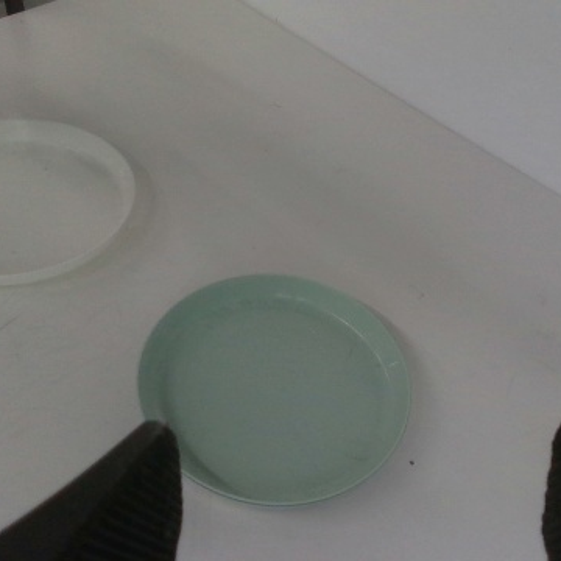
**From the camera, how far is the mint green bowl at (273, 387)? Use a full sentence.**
The mint green bowl appears at a camera distance of 50 centimeters.

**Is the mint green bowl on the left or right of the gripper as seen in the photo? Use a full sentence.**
The mint green bowl is positioned to the gripper's left.

